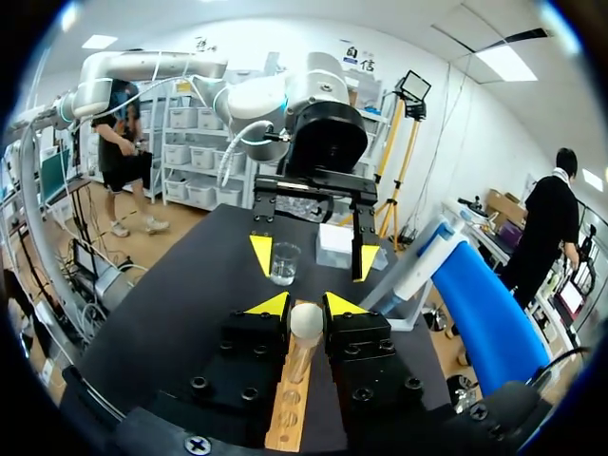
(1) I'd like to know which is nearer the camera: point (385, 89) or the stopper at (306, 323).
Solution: Of point (385, 89) and the stopper at (306, 323), the lower depth value goes to the stopper at (306, 323).
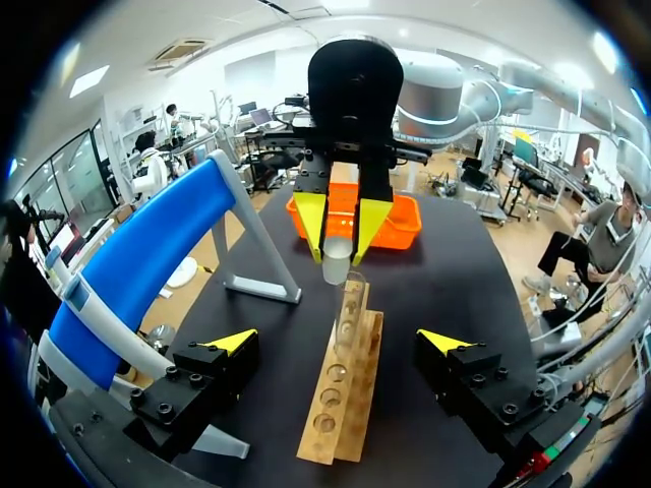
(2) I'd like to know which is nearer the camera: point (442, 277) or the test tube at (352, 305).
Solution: Of point (442, 277) and the test tube at (352, 305), the lower depth value goes to the test tube at (352, 305).
